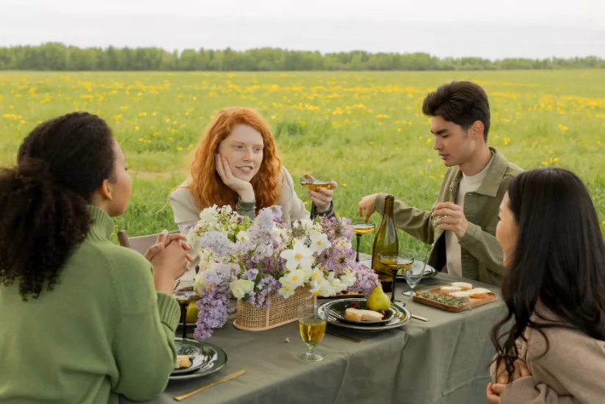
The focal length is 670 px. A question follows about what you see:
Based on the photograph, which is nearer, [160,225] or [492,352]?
[492,352]

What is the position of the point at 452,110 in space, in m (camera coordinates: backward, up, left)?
(-3.50, 0.48, -0.78)

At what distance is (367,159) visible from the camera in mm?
9609

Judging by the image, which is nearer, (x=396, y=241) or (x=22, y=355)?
(x=22, y=355)

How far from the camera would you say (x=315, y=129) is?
10.7m

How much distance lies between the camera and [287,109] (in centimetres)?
1169

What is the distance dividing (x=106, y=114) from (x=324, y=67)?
638cm

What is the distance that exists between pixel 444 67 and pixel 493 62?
1861mm

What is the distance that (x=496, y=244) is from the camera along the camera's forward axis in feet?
10.4

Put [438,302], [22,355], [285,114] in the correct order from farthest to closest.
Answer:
[285,114], [438,302], [22,355]

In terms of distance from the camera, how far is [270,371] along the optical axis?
6.57ft

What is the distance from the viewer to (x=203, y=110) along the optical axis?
429 inches

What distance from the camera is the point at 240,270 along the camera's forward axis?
2287mm

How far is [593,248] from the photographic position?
6.39 ft

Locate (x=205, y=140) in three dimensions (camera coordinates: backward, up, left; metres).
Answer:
(-3.42, 0.31, 0.49)

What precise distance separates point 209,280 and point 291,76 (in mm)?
14149

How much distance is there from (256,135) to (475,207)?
1185mm

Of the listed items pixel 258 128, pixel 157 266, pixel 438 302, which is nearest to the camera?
pixel 157 266

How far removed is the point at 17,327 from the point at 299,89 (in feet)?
41.0

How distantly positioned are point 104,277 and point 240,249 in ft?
2.14

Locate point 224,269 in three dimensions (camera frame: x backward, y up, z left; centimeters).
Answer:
(-226, -23, 26)

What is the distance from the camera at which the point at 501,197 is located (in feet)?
11.1

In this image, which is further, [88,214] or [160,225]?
[160,225]
